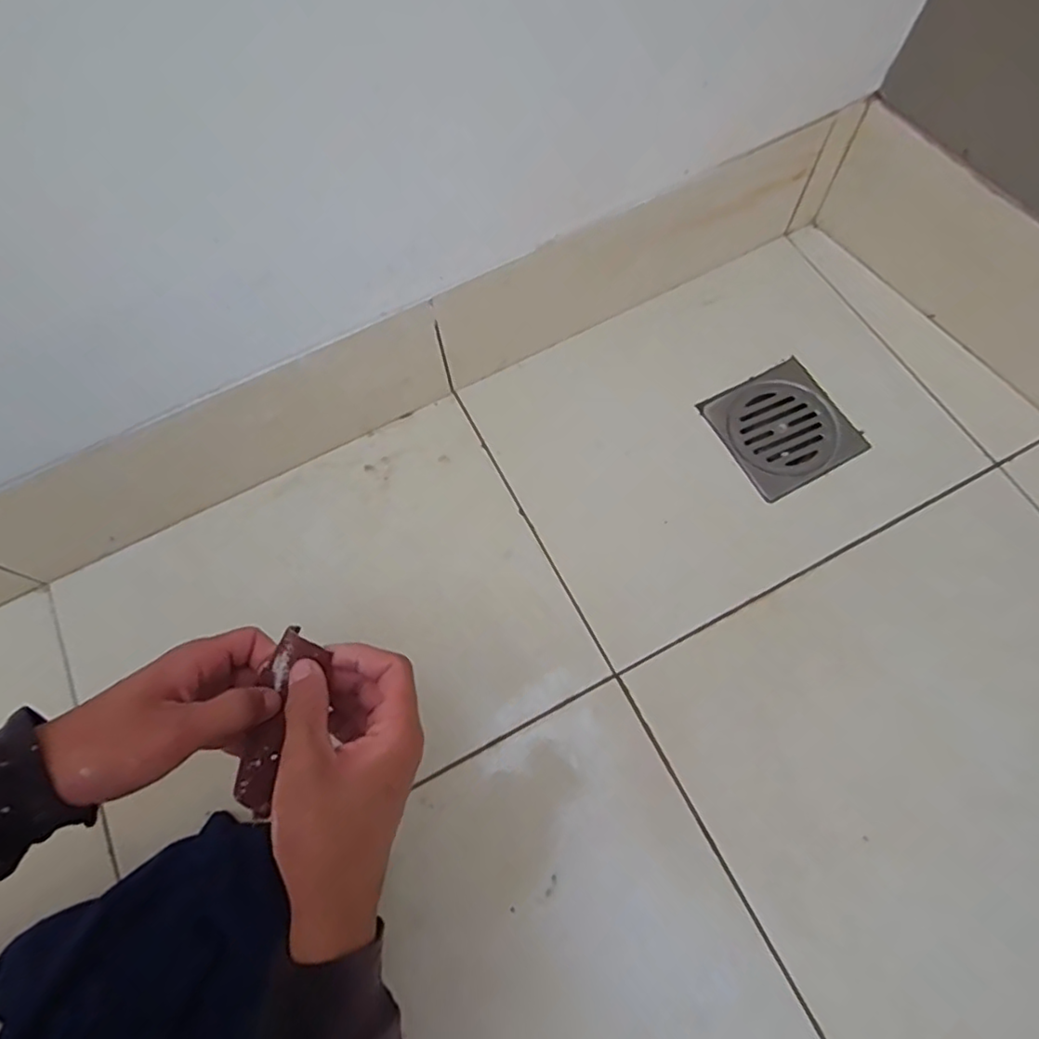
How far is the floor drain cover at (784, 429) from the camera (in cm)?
57.5
